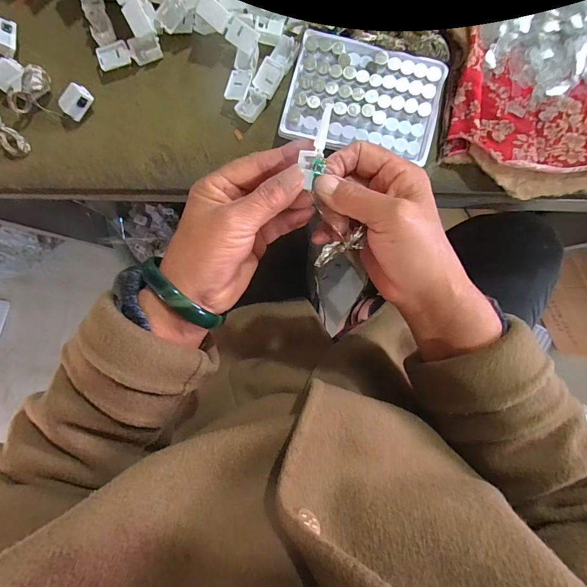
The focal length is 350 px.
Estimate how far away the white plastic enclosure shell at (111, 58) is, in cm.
31.1
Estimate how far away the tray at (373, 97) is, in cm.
30.5
